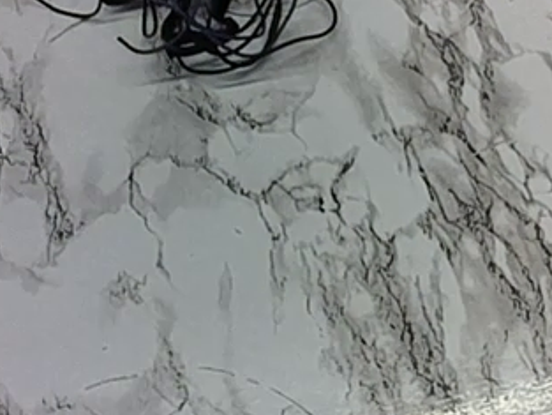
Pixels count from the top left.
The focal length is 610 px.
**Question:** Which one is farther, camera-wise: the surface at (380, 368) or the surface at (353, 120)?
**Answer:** surface at (353, 120)

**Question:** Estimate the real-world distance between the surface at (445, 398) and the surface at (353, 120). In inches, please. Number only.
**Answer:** 5.1

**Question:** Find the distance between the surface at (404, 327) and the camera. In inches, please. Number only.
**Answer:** 9.3

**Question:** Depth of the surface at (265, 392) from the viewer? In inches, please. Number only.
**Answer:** 9.0

